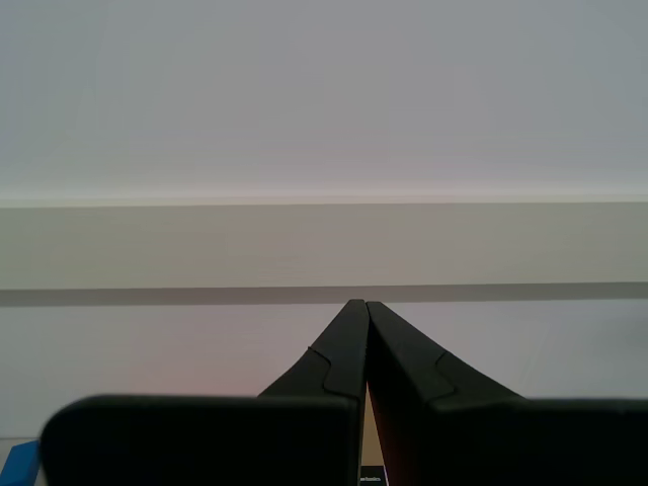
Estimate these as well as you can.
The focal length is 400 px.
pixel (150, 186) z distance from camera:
207 mm
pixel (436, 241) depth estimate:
207 mm
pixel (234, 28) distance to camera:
194 mm
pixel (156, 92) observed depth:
200 mm
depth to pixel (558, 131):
205 mm
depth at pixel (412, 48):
197 mm
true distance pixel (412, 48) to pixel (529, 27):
58 mm
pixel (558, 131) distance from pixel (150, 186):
213 mm
